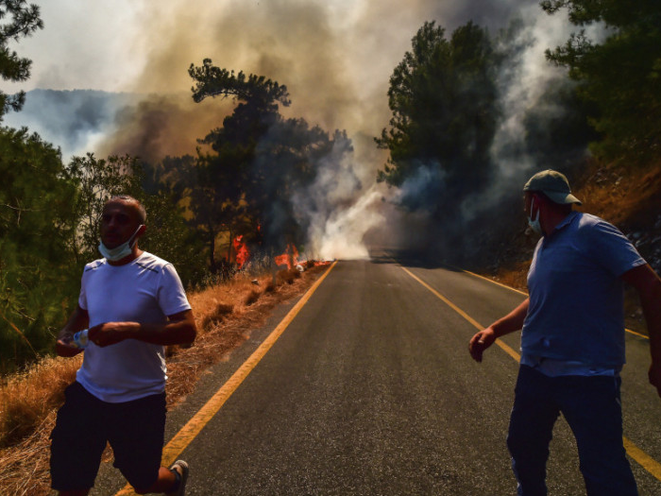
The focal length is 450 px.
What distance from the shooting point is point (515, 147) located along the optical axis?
29372mm

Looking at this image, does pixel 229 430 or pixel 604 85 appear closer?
pixel 229 430

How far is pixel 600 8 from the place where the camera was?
13.7m

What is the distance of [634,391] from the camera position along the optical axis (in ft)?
17.0

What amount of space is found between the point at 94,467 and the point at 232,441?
1.47 m

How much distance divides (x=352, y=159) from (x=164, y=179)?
3550 cm

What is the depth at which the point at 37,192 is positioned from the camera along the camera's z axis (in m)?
8.69

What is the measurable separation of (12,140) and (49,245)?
243 centimetres

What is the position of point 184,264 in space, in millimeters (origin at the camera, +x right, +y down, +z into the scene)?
(-6806, 745, 20500)

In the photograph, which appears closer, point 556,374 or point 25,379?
point 556,374

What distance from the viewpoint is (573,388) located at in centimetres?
221

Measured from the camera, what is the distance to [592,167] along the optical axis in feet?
77.5

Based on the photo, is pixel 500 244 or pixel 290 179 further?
pixel 290 179

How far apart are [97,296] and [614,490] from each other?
253 cm

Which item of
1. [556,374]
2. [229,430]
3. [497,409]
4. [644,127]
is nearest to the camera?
[556,374]

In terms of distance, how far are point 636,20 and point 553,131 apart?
1440 cm

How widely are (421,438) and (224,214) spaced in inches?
1411

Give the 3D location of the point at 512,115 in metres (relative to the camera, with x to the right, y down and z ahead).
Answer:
(11.23, -8.23, 28.97)

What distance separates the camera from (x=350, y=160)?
1987 inches

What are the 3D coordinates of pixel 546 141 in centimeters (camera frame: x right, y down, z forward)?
(1242, -618, 2712)

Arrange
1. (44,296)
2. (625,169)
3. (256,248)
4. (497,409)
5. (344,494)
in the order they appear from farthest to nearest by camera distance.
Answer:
1. (256,248)
2. (625,169)
3. (44,296)
4. (497,409)
5. (344,494)

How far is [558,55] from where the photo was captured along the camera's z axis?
1507 cm

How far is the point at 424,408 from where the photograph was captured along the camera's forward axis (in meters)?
4.33
